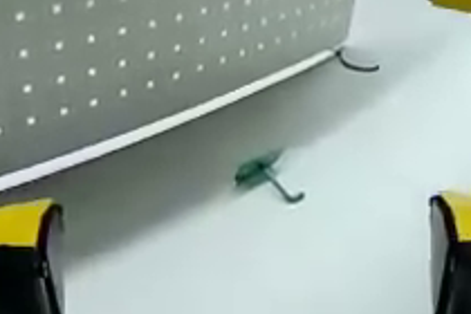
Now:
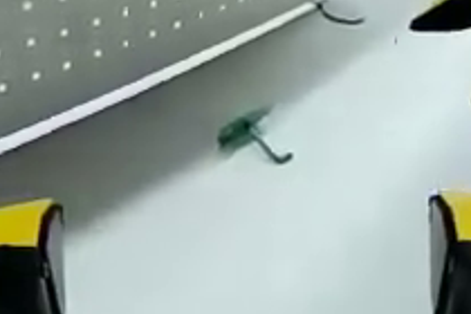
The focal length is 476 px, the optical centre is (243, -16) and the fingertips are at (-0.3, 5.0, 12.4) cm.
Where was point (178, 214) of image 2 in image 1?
[193, 246]
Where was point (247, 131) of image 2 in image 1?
[262, 171]
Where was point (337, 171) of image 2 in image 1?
[349, 208]
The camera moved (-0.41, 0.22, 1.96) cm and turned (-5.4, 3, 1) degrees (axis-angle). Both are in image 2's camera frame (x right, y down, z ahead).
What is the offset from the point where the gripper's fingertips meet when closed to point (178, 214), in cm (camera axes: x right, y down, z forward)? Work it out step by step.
In image 1: (193, 246)
Lens distortion: too large to triangulate
Depth by eye: about 26.2 cm
Right of the camera: about -3.9 cm
Down from the camera: about 13.9 cm
Offset = (right, down, depth) - fingertips = (-3.9, 13.9, 26.2) - (-0.3, 5.0, 12.4) = (-3.6, 8.9, 13.8) cm
Between the fingers? no
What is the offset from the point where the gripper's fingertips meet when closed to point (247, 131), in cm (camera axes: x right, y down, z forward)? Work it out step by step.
In image 1: (262, 171)
Lens distortion: too large to triangulate
Depth by eye: about 33.2 cm
Right of the camera: about 0.4 cm
Down from the camera: about 10.6 cm
Offset = (right, down, depth) - fingertips = (0.4, 10.6, 33.2) - (-0.3, 5.0, 12.4) = (0.7, 5.6, 20.8) cm
Between the fingers? no
